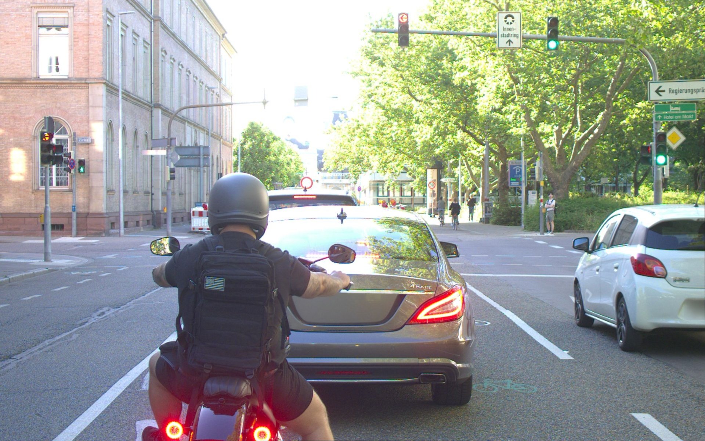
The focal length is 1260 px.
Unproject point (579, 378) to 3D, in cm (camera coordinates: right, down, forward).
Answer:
(195, 137, 1070)

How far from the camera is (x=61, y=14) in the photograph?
48.5 meters

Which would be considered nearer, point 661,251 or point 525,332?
point 661,251

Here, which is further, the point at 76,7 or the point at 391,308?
the point at 76,7

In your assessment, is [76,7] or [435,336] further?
[76,7]

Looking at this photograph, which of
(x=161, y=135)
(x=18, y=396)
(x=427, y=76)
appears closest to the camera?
(x=18, y=396)

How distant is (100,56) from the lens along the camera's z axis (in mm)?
48334

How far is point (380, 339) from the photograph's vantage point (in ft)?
26.3

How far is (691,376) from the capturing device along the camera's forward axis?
438 inches

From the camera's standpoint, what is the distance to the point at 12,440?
26.8ft

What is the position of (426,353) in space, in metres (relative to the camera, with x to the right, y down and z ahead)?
(0.49, 0.87, 8.02)

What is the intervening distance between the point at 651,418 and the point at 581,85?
4980cm

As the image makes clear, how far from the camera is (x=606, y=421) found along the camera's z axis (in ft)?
28.8

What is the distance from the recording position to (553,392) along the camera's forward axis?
9.87m

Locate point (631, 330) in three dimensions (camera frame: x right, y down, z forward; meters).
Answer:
(2.81, 1.14, 12.61)

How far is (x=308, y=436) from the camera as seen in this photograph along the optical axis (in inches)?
211

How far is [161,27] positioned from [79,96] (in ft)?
41.3

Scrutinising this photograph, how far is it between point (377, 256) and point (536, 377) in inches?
110

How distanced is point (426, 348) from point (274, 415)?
3.03 metres

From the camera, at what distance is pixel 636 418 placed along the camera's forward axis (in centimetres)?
887

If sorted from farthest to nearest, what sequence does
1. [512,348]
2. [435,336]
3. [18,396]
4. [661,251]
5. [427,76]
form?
[427,76] > [512,348] > [661,251] > [18,396] > [435,336]

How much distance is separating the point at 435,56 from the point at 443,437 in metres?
63.3

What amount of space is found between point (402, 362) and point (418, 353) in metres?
0.16
